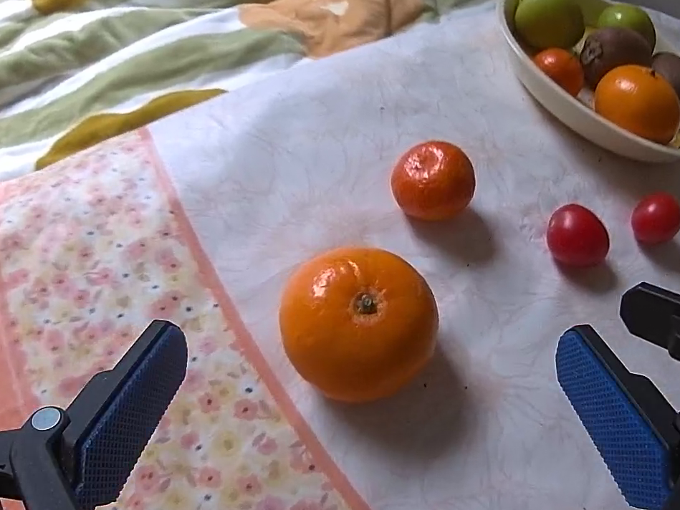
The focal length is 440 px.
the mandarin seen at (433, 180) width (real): 39 mm
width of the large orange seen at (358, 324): 55 mm
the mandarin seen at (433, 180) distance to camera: 195 mm
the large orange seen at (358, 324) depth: 138 mm
